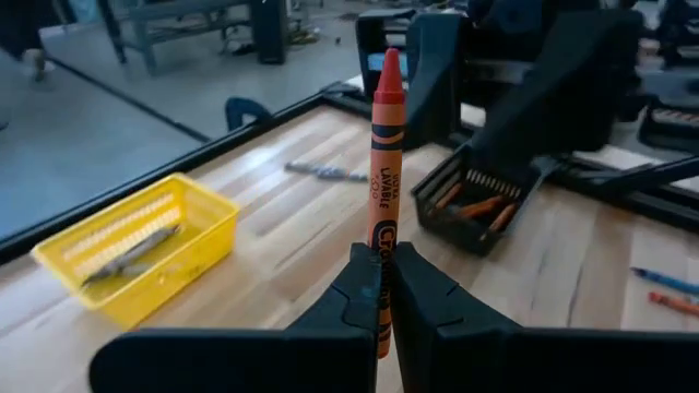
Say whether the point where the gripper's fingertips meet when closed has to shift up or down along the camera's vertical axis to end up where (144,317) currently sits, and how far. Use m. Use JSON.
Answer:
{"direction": "down", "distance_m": 0.091}

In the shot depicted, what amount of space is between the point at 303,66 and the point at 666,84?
11.957 ft

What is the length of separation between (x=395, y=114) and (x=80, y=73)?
415.5cm

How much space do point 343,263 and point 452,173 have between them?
0.203 m

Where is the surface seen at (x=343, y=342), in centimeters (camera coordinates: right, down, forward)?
(-0.1, 1.4, 3.4)

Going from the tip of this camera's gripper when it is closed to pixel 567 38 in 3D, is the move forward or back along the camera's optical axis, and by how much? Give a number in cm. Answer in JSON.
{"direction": "forward", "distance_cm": 2.6}

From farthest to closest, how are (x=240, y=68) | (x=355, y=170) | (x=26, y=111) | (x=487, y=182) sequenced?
(x=240, y=68) → (x=26, y=111) → (x=355, y=170) → (x=487, y=182)

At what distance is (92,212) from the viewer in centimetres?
42.7

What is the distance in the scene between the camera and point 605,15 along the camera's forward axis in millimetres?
130

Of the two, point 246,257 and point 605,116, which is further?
point 246,257

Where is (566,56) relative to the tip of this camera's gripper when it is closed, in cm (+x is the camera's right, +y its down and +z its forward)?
(7.1, -7.4, 2.4)

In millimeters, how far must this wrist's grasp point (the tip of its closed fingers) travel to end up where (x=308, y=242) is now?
309

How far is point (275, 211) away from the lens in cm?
45.3

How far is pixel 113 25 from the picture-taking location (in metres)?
3.301

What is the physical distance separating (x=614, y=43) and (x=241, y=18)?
438.2cm

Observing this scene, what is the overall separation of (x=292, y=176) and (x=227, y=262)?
17.3cm

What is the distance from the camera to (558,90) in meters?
0.130

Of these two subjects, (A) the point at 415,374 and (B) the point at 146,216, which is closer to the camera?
(A) the point at 415,374

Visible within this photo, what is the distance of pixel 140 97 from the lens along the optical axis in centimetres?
282.2

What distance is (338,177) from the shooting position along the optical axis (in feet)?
1.690

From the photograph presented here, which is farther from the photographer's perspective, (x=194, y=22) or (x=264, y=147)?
(x=194, y=22)

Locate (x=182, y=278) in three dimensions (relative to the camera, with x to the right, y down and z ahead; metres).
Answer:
(-0.166, 0.078, 0.345)

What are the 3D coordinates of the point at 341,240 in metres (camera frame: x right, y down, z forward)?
(-0.012, 0.048, 0.416)

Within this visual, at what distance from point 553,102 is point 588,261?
0.350m

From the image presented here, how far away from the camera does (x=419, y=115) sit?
137mm

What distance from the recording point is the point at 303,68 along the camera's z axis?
3.444 meters

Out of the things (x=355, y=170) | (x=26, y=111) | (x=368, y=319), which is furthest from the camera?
(x=26, y=111)
